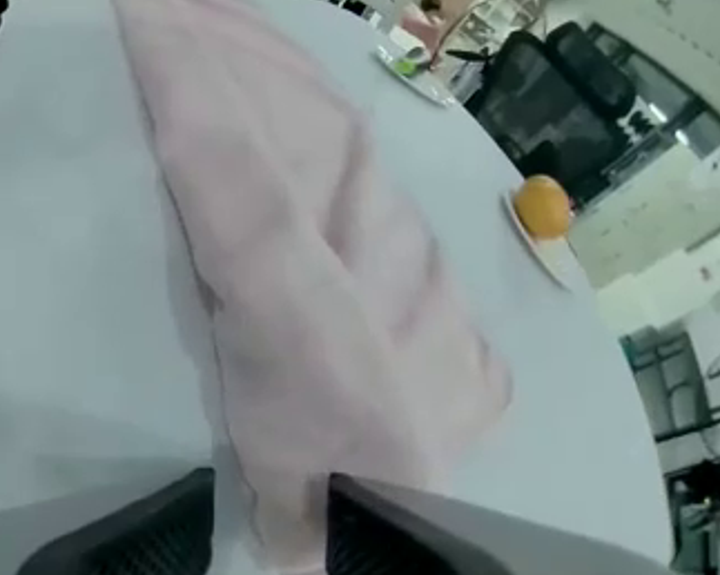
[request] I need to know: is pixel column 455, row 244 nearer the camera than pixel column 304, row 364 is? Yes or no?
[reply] No.
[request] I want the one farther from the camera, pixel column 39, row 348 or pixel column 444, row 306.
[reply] Pixel column 444, row 306.
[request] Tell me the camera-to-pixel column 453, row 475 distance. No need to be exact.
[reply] ~17 centimeters.
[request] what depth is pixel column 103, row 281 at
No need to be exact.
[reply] ~11 centimeters.
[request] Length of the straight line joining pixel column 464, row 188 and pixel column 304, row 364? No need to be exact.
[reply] ~31 centimeters.
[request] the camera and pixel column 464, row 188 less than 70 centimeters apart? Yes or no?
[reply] Yes.
